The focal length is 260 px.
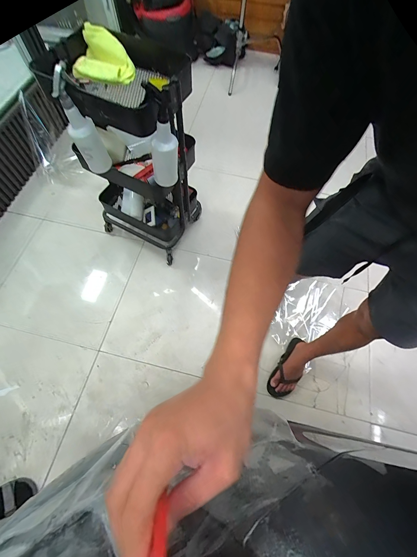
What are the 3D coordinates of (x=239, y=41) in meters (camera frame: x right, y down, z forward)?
(0.214, -1.607, 1.770)

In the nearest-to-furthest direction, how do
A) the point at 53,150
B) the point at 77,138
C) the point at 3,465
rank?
the point at 77,138 → the point at 3,465 → the point at 53,150

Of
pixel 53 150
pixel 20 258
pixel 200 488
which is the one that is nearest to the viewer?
pixel 200 488

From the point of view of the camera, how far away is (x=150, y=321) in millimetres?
1263

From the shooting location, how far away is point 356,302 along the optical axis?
125.9cm

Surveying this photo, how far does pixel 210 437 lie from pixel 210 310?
3.598ft

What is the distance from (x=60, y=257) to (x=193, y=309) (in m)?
0.80

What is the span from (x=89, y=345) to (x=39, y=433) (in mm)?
366

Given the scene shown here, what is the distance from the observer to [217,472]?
0.19m

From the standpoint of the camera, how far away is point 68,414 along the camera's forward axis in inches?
42.02

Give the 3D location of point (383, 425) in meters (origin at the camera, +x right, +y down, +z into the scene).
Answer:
(0.733, 0.618, 1.093)

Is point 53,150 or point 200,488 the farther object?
point 53,150

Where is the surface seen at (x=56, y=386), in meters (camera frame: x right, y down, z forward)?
(-0.646, 0.457, 1.104)

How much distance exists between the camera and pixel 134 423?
1.08 m

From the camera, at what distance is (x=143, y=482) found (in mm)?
173

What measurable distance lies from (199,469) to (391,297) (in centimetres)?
67.1

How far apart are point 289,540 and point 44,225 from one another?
1.69 meters

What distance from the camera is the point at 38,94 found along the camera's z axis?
1.46 meters

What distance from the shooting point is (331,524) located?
0.724 feet

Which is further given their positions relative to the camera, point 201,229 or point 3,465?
point 201,229

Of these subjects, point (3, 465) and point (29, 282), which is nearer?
point (3, 465)

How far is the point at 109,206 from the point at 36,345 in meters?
0.73

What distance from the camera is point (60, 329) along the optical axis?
4.004ft
